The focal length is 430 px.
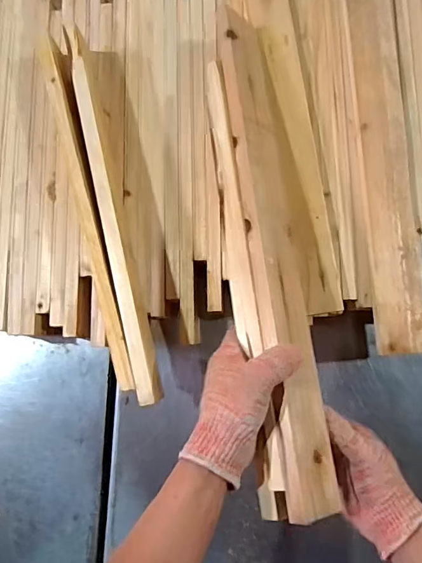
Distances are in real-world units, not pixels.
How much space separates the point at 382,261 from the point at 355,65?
0.271m

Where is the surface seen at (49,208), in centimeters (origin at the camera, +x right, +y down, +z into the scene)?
(-21.9, -10.0, 58.1)

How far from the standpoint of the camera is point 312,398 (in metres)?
0.427

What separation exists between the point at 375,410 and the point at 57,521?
17.88 inches

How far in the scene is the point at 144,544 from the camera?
34.0 cm

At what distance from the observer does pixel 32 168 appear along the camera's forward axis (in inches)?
23.32

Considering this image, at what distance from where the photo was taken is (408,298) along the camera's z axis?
0.520 meters

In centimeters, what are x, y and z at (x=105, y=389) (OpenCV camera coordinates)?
(-14.8, 15.1, 59.6)

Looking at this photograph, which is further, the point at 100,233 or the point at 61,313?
the point at 61,313

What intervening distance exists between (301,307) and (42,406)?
397 millimetres

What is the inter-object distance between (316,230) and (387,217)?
89 millimetres

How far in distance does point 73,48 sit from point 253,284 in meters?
0.386

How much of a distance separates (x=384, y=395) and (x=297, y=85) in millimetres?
430

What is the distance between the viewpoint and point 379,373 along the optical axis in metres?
0.581

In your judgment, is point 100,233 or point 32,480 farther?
point 32,480

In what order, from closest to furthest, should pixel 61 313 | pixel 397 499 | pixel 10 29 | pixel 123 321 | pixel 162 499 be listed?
pixel 162 499 < pixel 397 499 < pixel 123 321 < pixel 61 313 < pixel 10 29

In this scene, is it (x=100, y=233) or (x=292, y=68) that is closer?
(x=100, y=233)

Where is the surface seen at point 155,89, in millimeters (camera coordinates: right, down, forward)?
(-78, -271, 603)

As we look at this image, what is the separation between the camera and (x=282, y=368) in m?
0.381

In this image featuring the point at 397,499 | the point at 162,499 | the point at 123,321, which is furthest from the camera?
the point at 123,321

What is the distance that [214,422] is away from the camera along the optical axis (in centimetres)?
38.4

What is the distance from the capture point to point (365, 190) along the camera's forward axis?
550 mm

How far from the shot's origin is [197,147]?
587 millimetres
